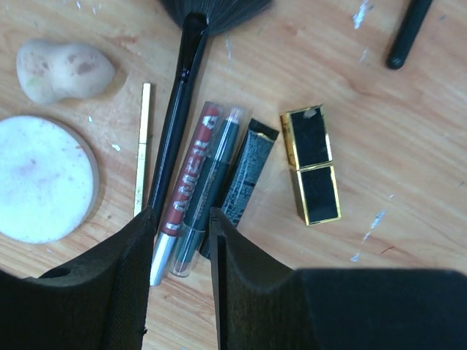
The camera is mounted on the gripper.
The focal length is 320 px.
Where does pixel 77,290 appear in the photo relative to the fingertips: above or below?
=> Pixel 77,290 appears below the fingertips in the photo.
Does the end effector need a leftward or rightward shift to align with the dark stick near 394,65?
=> For the dark stick near 394,65, it's right.
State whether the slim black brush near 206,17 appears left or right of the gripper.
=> For the slim black brush near 206,17, it's right.
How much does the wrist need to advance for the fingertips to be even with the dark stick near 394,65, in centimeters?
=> Estimated 10.0 cm.
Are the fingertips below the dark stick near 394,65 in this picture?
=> Yes.
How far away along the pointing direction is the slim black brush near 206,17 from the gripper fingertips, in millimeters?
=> The slim black brush near 206,17 is 120 mm ahead.
